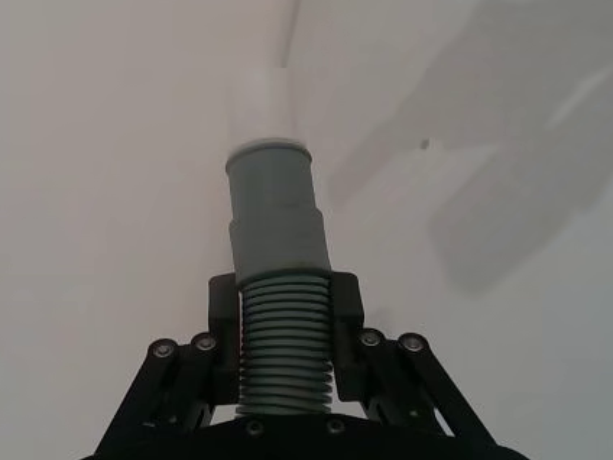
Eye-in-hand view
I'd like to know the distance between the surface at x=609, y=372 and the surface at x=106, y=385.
~27.2 cm
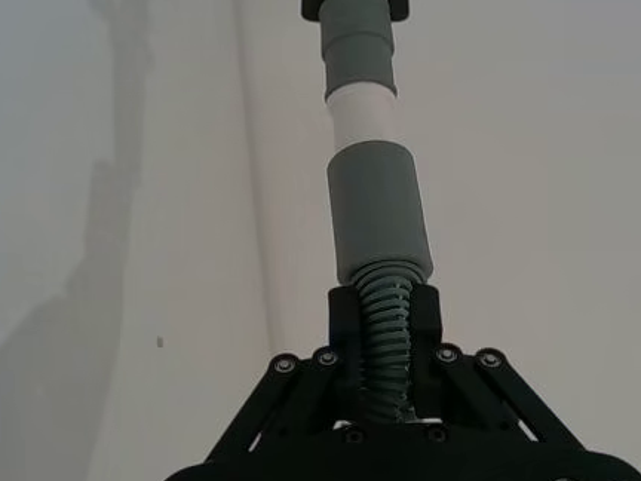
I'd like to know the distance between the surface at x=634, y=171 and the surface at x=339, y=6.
~32.3 cm
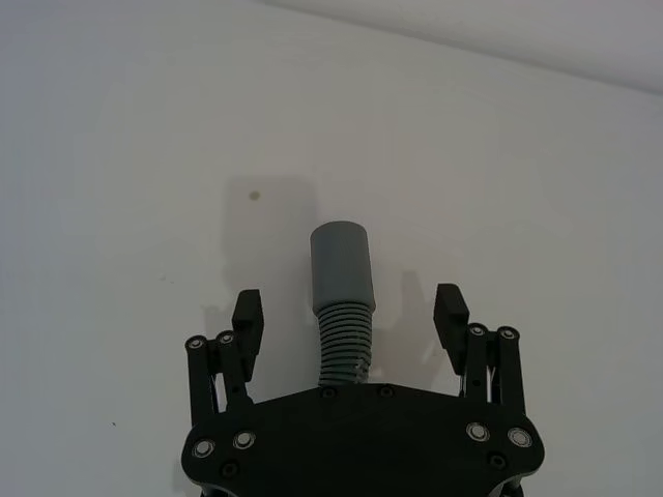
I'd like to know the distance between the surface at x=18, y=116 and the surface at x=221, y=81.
~11.1 cm
